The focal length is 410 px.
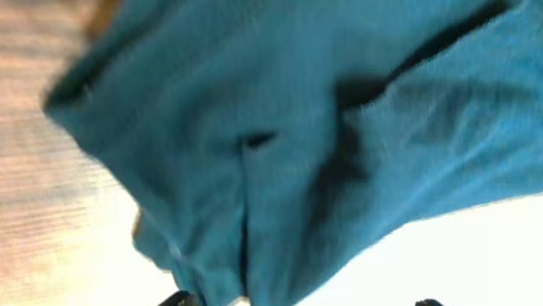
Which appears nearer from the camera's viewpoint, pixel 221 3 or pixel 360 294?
pixel 221 3

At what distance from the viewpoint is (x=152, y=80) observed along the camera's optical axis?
145 mm

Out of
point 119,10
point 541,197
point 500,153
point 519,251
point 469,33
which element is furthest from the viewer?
point 519,251

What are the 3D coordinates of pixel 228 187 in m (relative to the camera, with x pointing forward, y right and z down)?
(0.170, -0.017, 0.014)

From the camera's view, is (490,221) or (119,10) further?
(490,221)

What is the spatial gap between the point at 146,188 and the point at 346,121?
0.275 feet

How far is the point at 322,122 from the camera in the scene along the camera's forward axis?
0.547 feet

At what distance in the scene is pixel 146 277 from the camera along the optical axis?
0.699 ft

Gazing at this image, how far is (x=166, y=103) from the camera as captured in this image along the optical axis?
14.9cm

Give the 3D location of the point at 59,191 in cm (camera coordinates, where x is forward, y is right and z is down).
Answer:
(17.2, -8.5, 1.6)

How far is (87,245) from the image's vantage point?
0.629 ft

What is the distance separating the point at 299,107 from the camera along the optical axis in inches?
6.38

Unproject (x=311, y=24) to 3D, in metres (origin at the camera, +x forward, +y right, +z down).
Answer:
(0.146, 0.015, -0.046)

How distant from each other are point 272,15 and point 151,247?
0.395 feet

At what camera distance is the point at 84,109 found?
0.144 meters

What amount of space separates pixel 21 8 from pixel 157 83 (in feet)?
0.143

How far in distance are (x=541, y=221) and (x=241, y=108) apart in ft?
0.769

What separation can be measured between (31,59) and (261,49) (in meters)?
0.075

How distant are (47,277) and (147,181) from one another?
84 millimetres

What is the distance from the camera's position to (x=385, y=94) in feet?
0.540

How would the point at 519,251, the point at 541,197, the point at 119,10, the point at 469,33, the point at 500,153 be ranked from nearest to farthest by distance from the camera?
1. the point at 119,10
2. the point at 469,33
3. the point at 500,153
4. the point at 541,197
5. the point at 519,251

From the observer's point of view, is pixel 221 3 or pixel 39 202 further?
pixel 39 202

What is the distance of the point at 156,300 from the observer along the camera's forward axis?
22.5 centimetres
